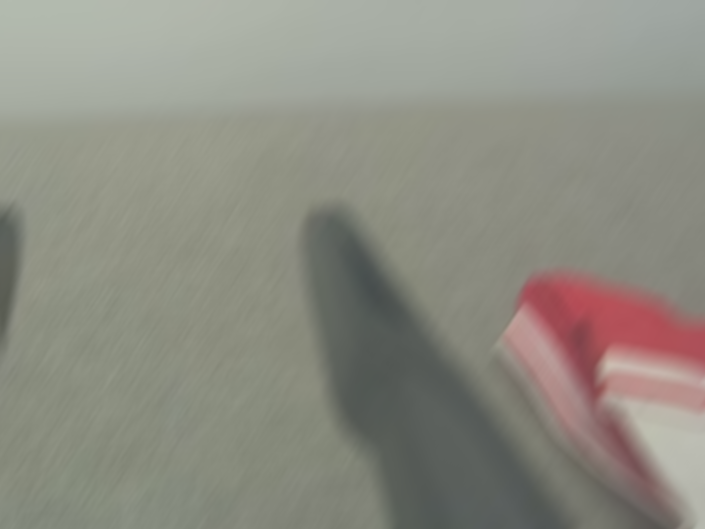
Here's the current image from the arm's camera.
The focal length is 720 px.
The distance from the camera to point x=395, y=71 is sixty-five centimetres.
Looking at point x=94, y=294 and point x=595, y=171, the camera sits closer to point x=94, y=294.
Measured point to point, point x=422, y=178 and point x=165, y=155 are fourteen centimetres apart.
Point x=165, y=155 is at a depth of thirty-nine centimetres.
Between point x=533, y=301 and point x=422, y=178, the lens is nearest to point x=533, y=301.
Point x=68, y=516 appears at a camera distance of twenty-one centimetres.
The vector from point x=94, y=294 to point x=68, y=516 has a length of ten centimetres.
